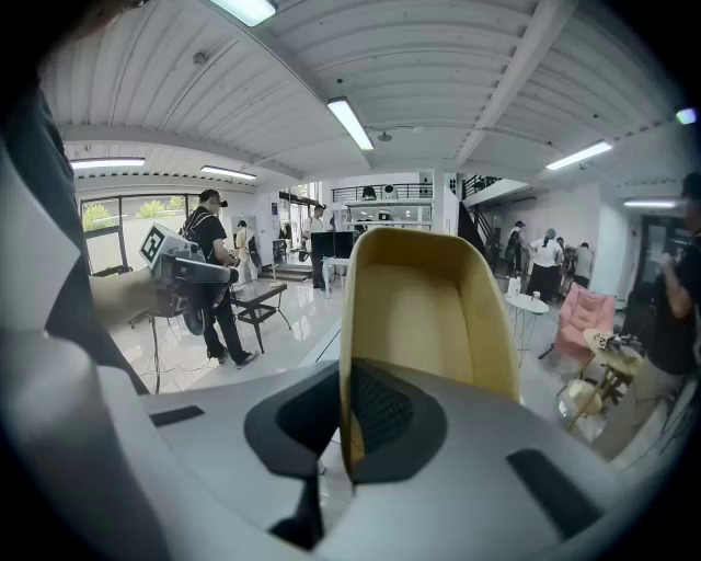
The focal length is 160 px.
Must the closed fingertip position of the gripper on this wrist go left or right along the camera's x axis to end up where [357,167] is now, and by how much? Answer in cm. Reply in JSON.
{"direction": "right", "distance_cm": 18.4}

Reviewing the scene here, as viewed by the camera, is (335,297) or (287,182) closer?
(335,297)

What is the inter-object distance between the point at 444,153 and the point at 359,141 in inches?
75.66

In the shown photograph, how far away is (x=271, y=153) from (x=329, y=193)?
327.4cm

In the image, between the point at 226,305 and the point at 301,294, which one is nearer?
the point at 226,305

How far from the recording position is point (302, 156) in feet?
9.420

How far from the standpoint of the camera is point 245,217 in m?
4.350

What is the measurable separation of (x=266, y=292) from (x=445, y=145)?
3646mm

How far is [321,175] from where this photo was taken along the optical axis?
3.733 metres

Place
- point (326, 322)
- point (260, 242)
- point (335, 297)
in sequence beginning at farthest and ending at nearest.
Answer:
point (260, 242)
point (335, 297)
point (326, 322)

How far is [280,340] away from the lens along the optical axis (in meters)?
1.942

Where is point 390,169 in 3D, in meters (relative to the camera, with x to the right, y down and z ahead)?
(0.884, -2.396, 3.177)

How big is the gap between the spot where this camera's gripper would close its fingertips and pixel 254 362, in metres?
1.949

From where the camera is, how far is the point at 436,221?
10.180 feet

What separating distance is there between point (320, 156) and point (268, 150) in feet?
3.389

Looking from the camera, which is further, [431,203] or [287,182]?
[287,182]

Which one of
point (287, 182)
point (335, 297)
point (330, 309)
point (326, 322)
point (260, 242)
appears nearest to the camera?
point (326, 322)

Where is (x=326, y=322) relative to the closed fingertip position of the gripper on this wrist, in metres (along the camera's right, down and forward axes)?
(-0.327, 0.582, 2.243)

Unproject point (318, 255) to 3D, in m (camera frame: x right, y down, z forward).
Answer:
(-0.586, -0.429, 3.006)

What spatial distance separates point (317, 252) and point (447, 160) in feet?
10.737

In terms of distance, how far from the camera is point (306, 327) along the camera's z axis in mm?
2245

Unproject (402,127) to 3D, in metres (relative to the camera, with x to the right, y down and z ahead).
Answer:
(0.691, -1.991, 1.672)

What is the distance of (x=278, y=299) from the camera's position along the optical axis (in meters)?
3.130

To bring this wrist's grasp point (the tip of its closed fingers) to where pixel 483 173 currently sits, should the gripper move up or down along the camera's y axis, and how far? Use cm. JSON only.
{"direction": "up", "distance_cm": 224.3}

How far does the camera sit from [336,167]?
3539 mm

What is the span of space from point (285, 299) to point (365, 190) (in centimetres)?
282.4

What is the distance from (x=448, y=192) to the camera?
4.621m
